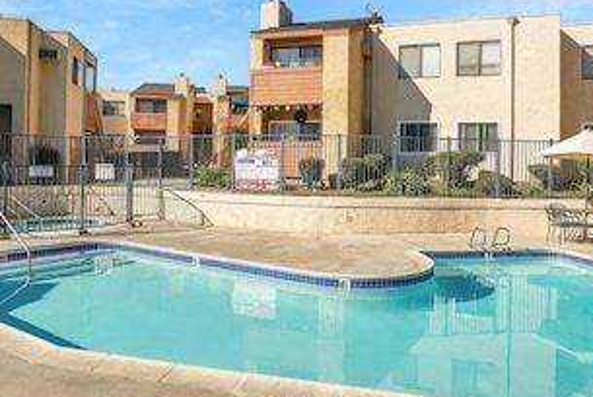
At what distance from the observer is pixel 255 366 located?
731 centimetres

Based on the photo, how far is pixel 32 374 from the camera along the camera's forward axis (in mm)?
5401

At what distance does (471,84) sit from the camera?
22.2 meters

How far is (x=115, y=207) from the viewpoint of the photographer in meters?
19.3

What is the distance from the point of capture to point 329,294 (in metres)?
10.1

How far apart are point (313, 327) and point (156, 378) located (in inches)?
148

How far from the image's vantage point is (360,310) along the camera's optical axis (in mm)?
9440

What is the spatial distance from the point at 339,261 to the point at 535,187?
30.3 ft

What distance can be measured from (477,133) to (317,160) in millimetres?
7137

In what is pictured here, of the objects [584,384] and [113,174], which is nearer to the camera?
[584,384]

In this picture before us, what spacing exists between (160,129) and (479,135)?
32.2 metres

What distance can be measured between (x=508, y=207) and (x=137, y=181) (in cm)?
1209

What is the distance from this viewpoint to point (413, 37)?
75.7 feet

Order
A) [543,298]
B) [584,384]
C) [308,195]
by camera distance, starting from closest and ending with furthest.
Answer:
[584,384], [543,298], [308,195]

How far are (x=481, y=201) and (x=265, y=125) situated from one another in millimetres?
12413

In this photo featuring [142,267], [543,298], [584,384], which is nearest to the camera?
[584,384]

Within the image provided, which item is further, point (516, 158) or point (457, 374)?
point (516, 158)

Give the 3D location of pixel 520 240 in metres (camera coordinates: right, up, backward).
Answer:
(6.29, -1.13, -15.67)

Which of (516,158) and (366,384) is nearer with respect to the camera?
(366,384)

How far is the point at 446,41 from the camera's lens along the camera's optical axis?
22528mm

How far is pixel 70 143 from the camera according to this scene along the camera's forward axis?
24988 millimetres

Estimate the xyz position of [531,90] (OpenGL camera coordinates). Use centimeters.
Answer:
(918, 425, -2130)

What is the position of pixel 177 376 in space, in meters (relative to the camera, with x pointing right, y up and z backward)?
(-1.09, -1.63, -5.39)
